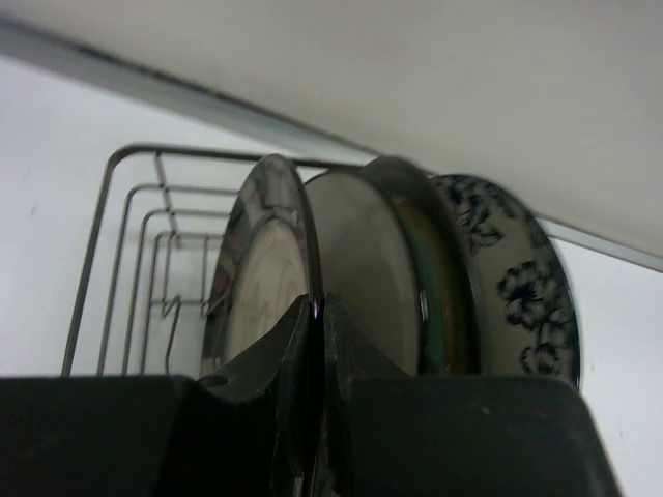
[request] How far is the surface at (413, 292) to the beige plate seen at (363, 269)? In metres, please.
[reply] Roughly 0.034 m.
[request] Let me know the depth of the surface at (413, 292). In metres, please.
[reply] Roughly 0.180 m.
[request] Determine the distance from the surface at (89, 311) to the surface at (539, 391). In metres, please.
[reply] Roughly 0.364 m.
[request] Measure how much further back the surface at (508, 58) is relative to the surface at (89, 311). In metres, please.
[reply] Roughly 0.050 m.
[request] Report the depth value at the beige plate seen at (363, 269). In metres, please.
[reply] Roughly 0.205 m.
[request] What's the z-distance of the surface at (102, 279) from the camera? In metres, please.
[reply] Roughly 0.341 m.
